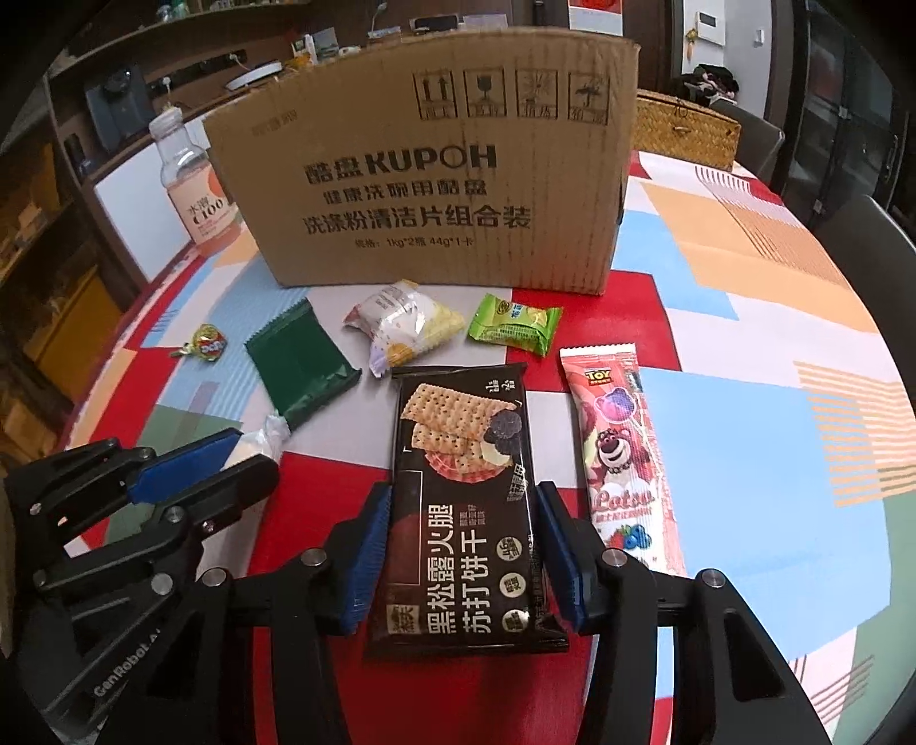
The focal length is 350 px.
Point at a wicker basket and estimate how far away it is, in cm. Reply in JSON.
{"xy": [675, 128], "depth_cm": 32.1}
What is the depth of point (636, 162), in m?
0.336
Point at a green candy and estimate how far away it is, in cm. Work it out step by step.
Position in the image: (501, 321)
Opposite edges: (475, 313), (555, 332)
Size in the image = √((555 - 475)² + (332 - 313)²) = 82 px
True size ≈ 4.4 cm
Distance = focal length × true size / size in the image = 350 × 4.4 / 82 = 18.8 cm
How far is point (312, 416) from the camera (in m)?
0.171
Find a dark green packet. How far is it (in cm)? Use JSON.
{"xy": [303, 371], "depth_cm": 17.4}
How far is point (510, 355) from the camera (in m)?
0.179
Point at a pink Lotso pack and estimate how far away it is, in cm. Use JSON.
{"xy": [624, 474], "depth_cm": 12.5}
